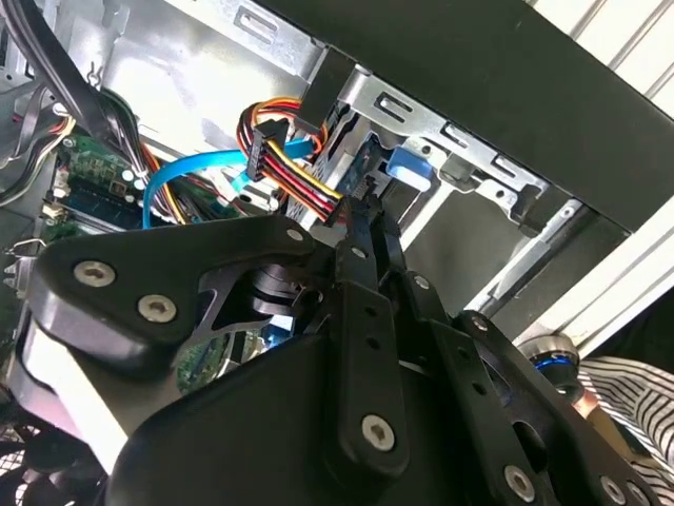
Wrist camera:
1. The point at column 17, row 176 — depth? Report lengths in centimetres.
~30.2 centimetres
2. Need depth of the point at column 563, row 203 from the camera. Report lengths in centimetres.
~15.3 centimetres
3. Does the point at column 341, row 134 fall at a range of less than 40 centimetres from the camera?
yep
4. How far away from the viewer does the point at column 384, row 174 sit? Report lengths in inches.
~6.3 inches
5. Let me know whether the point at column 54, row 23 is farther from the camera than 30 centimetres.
nope
